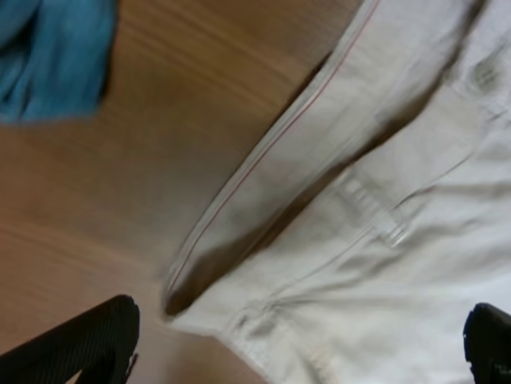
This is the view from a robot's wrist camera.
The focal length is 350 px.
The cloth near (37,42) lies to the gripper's left.
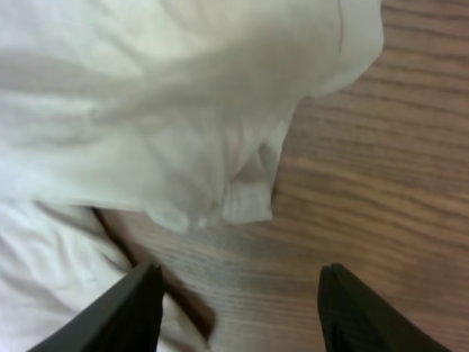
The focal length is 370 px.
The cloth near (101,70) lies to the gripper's left.
